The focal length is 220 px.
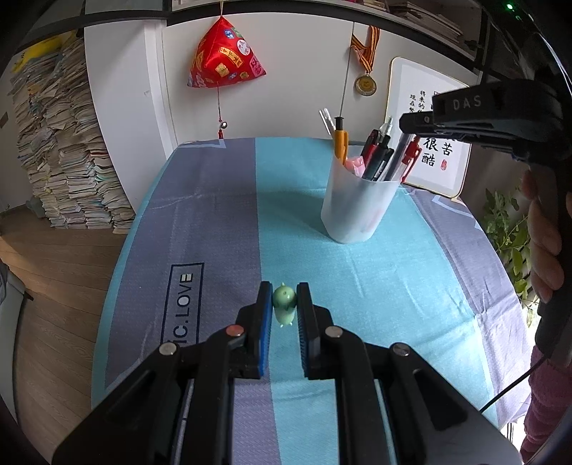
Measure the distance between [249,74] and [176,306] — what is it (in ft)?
1.760

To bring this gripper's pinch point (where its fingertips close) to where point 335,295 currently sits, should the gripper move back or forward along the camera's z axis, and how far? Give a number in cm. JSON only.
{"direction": "forward", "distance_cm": 8.1}

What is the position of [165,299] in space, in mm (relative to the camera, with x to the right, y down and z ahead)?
(-125, 68, 192)

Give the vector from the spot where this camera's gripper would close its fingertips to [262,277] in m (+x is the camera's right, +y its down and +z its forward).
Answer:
(-0.025, 0.010, 0.090)

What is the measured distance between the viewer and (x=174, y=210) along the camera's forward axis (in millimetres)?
274

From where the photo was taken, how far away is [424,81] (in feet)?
0.877

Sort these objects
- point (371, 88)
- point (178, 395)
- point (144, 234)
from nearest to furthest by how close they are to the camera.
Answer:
1. point (178, 395)
2. point (144, 234)
3. point (371, 88)

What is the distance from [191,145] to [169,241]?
0.856 ft

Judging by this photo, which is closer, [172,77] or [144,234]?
[144,234]

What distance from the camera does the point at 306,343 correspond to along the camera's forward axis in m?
0.072

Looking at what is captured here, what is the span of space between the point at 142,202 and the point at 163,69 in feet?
1.504

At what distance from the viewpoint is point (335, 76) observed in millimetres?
492

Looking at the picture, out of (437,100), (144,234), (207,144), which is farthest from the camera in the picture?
(207,144)

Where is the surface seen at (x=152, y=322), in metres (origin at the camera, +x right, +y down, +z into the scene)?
(-0.133, 0.087, 0.174)

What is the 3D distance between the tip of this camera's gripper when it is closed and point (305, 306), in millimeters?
36

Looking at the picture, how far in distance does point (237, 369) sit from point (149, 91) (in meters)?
0.662

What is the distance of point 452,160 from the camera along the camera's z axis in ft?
1.022

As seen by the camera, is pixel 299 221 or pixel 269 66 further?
pixel 269 66

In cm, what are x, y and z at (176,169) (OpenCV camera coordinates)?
(-19.7, -11.4, 34.2)

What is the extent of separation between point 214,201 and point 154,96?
1.502ft

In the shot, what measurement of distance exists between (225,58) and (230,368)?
509mm

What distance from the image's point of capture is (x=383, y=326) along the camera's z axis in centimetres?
18.9

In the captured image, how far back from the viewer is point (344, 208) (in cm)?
22.2

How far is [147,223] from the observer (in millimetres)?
255

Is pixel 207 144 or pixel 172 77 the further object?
pixel 172 77

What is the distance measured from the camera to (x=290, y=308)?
0.375 ft

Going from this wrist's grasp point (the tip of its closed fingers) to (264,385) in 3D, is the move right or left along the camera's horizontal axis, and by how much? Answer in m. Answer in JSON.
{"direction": "left", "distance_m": 0.019}
